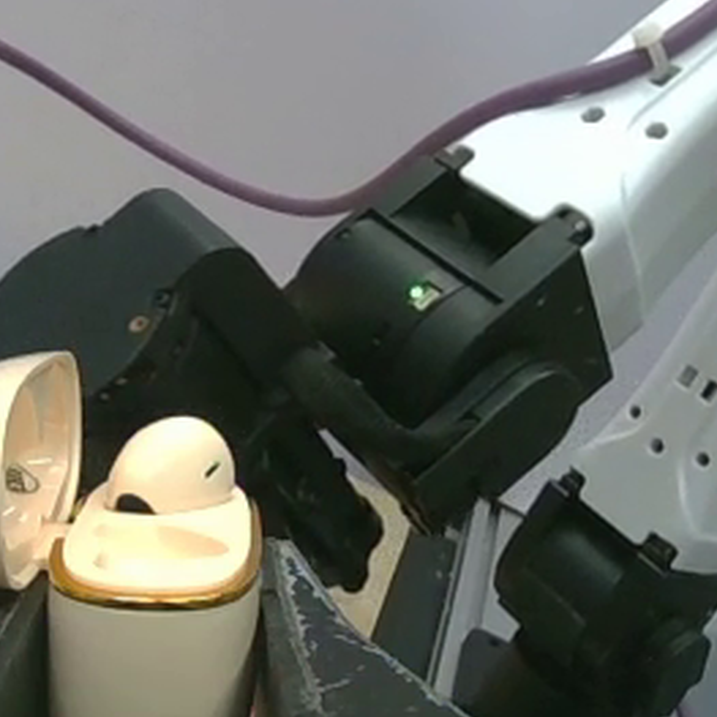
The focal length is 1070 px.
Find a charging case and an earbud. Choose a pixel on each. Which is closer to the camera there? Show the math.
Charging case: at (156, 614), depth ≈ 10.4 cm
Earbud: at (175, 464), depth ≈ 13.0 cm
Compare the depths: 10.4 < 13.0
Answer: charging case
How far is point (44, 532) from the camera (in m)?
0.121
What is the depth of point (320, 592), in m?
0.120
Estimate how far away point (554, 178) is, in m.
0.287
